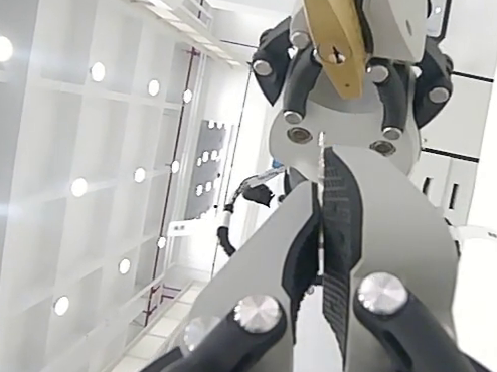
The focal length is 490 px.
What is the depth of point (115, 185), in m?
6.177
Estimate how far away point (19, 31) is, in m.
4.301
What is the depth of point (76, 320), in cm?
601.7
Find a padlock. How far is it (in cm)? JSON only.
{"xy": [336, 10], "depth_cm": 18.6}
